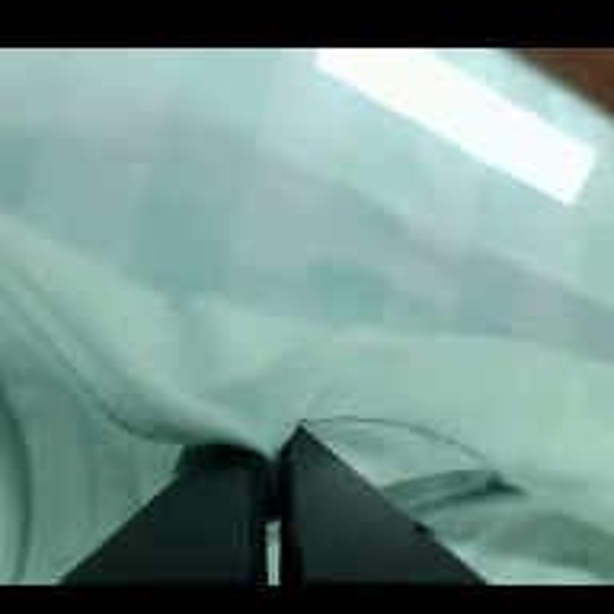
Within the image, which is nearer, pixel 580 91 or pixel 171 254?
pixel 171 254

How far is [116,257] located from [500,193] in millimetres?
191

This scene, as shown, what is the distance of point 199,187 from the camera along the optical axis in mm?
295

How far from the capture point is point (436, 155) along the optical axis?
1.158 feet

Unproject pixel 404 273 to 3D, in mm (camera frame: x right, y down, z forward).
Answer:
(43, -15, 343)

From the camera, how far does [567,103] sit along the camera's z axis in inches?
15.64

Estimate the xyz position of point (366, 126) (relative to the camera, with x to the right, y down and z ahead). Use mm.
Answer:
(25, -78, 334)

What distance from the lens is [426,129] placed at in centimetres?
35.1

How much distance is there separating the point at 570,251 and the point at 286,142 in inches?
6.64

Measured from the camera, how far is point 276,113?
1.024 feet

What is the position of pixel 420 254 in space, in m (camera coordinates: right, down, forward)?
(0.051, -0.024, 0.347)

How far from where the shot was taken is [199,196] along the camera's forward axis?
0.29m

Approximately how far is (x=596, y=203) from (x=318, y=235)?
6.71 inches

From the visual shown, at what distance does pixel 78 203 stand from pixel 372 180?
0.419 feet

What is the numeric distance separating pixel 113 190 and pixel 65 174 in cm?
1.8

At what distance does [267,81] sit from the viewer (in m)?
0.31

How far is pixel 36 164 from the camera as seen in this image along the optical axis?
0.867 ft

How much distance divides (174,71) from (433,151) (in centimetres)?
12.5

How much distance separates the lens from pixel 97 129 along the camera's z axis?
0.28 metres

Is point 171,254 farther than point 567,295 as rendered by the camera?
No
